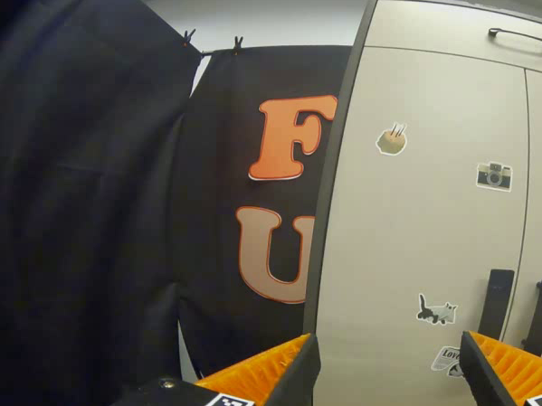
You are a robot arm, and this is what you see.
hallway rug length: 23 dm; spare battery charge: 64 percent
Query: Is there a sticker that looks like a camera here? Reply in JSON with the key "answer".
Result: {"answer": "yes"}
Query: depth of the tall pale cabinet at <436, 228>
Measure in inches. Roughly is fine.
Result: 13
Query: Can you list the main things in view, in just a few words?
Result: Pale cabinet, stickers, dark cloth, clips, two letters, gripper fingers
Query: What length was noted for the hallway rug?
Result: 23 dm
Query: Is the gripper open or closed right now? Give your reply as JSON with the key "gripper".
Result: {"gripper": "open"}
